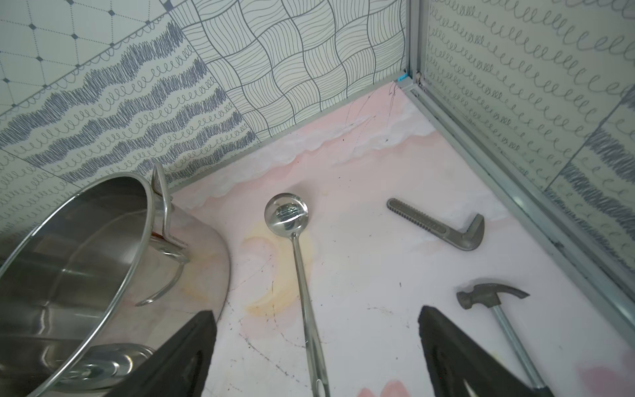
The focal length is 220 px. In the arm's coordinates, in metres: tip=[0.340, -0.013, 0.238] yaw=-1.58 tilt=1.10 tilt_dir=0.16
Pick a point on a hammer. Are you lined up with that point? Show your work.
Hammer: at (491, 297)
Where the gripper would land if lowered vertically: (374, 347)
Error right in the image: about 0.136 m
Error up in the image: about 0.043 m
Image right, in the arm's axes = (cos(yaw), sin(yaw)) = (cos(-1.58), sin(-1.58)) = (-0.009, -1.000)
Image up, in the arm's axes = (-sin(yaw), cos(yaw)) = (1.000, -0.009)
Move = error right * image right + error up * image up = 0.136 * (-0.009, -1.000) + 0.043 * (1.000, -0.009) = (0.042, -0.136) m
New position = tip + move = (0.340, -0.013) + (0.042, -0.136) = (0.382, -0.149) m
Distance to move = sqrt(0.042^2 + (-0.136)^2) = 0.142 m
Lined up (within 0.02 m)? 0.142 >= 0.02, so no
